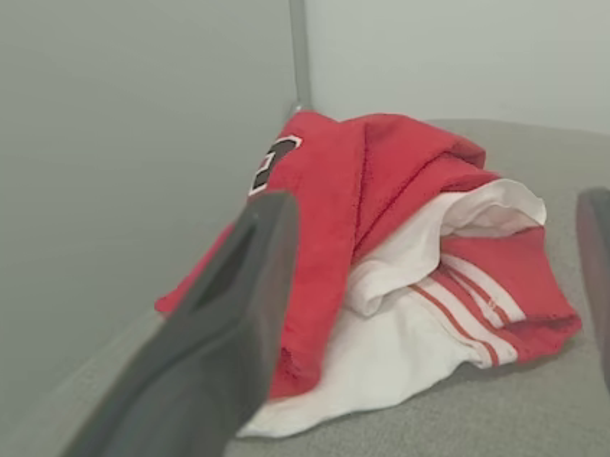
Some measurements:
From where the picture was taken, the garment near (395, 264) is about 36.1 cm away.
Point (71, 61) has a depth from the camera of 64.3 cm.
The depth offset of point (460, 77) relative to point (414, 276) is 46.1 cm.
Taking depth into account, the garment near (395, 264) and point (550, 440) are 11.8 cm apart.
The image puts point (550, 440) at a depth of 28.0 cm.
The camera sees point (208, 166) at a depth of 82.2 cm.
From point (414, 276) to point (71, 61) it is 41.6 cm.
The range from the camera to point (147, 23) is 69.5 cm.
